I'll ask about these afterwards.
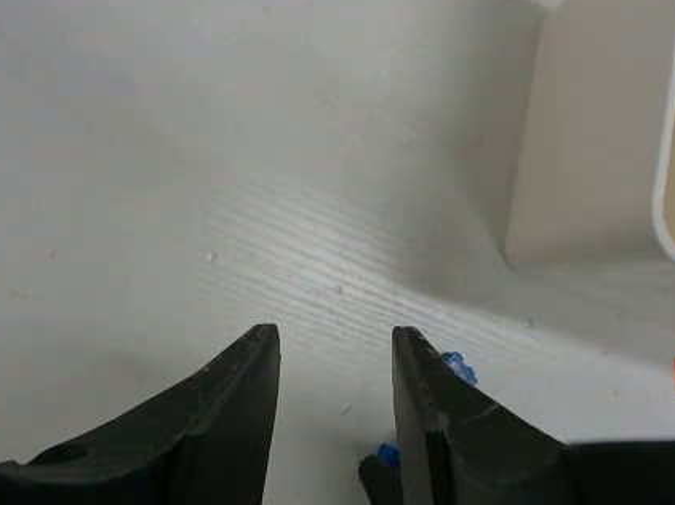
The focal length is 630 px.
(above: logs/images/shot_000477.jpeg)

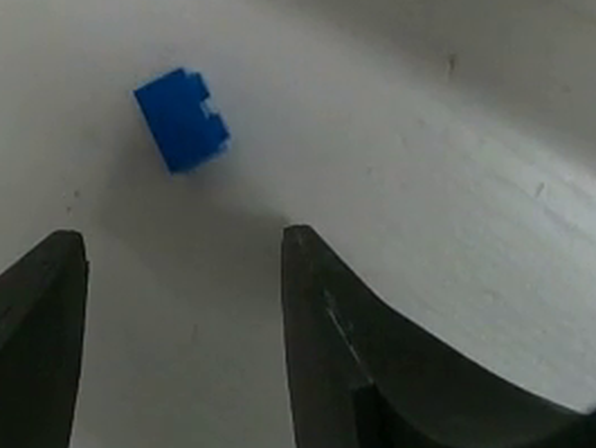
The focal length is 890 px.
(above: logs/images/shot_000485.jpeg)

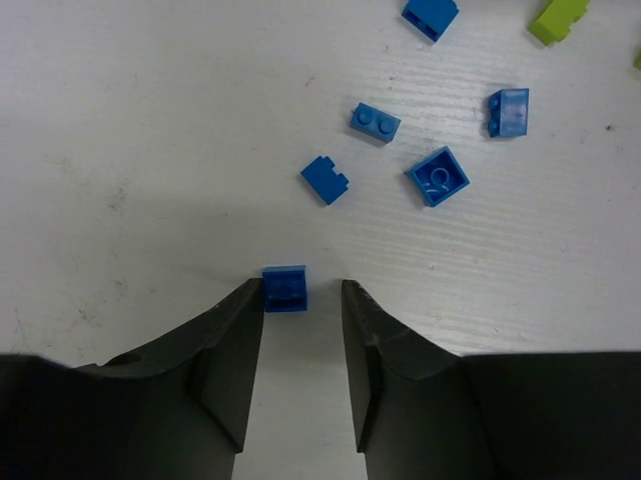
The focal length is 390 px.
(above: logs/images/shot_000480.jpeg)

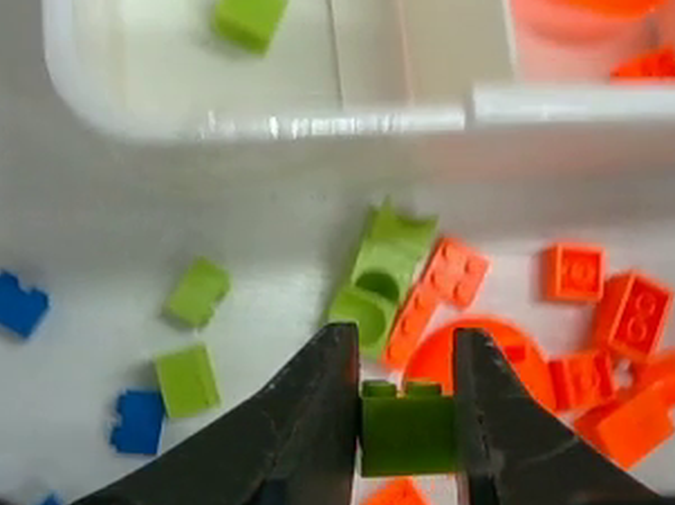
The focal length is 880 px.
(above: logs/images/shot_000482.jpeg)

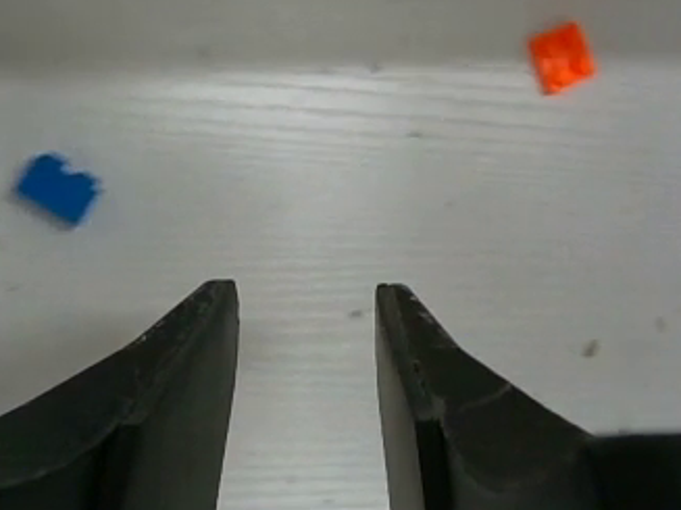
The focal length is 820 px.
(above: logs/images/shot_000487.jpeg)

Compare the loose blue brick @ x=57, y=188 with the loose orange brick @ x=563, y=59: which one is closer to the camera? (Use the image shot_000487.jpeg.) The loose blue brick, by the look of it.
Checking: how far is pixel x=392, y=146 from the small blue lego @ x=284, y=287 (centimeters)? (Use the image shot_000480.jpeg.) Close to 6.5cm.
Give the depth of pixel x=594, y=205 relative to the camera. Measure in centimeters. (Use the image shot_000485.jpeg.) Depth: 15.0cm.
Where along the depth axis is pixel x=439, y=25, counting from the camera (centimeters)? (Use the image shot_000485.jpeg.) Pixel x=439, y=25 sits about 15.1cm away.
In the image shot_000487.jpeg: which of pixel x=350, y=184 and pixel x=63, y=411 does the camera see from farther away The more distant is pixel x=350, y=184.
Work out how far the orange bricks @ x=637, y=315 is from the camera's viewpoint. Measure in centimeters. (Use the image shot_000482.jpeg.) The orange bricks @ x=637, y=315 sits about 25.2cm away.
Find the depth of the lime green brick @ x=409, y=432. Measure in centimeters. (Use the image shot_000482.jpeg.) It's 12.7cm away.
